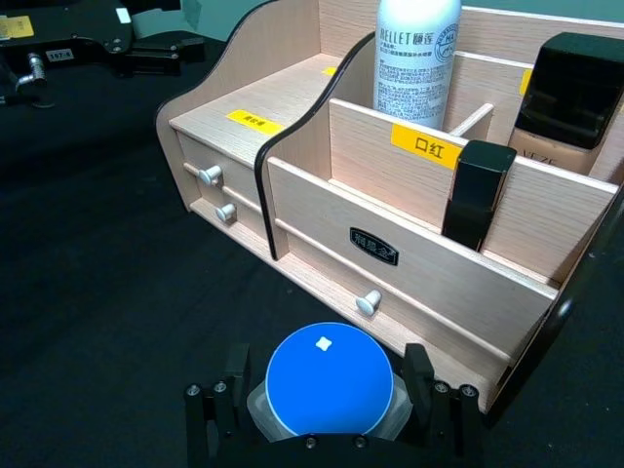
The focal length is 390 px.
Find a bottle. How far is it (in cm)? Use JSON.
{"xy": [416, 29], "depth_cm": 19.0}
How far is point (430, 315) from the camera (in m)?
0.194
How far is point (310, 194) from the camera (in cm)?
21.1
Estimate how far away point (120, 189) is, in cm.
37.1
